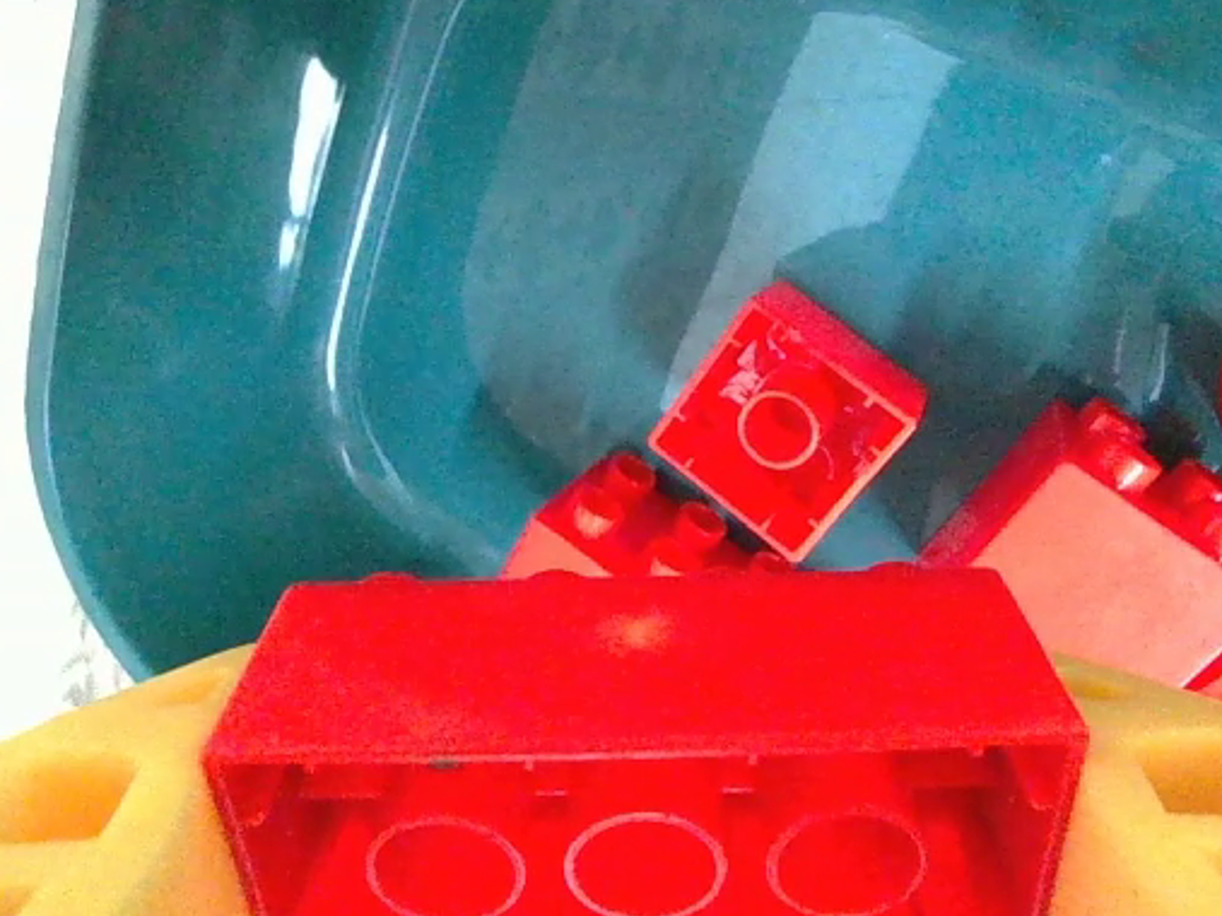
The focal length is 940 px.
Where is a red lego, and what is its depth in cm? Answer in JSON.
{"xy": [753, 743], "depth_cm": 6.3}
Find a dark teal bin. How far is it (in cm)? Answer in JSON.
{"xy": [480, 68], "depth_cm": 17.8}
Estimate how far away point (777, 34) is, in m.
0.157
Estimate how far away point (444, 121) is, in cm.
18.3
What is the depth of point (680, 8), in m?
0.162
